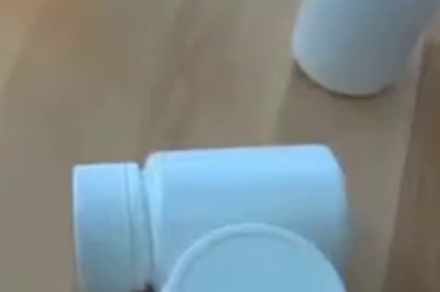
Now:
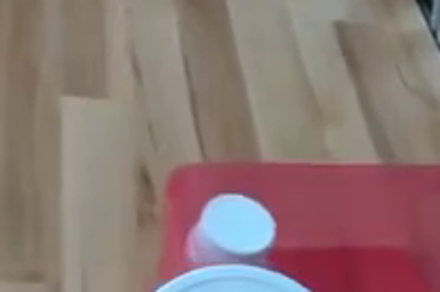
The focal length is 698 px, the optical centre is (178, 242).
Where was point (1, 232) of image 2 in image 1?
out of view
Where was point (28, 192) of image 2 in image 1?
out of view
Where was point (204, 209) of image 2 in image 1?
out of view
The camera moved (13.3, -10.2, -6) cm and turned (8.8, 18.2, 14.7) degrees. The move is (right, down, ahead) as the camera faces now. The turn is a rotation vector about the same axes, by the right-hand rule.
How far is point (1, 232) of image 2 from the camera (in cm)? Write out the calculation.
Same point in image 1: out of view, so can't triangulate
Depth: about 38.9 cm
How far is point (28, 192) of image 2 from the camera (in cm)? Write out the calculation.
Same point in image 1: out of view, so can't triangulate
Depth: about 41.0 cm
